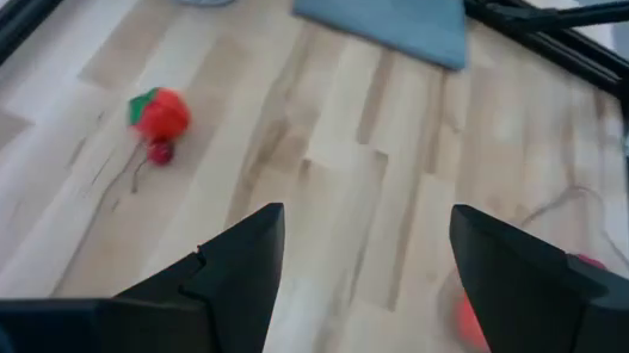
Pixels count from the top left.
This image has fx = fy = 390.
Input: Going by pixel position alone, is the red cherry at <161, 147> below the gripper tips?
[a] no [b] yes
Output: a
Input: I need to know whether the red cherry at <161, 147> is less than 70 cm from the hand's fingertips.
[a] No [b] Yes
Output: b
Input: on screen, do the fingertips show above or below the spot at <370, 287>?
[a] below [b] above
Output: b
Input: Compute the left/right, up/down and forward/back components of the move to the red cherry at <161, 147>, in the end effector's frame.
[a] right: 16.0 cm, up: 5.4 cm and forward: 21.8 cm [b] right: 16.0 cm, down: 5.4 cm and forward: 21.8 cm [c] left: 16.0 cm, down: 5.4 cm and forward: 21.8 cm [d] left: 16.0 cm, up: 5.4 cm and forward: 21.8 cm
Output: c
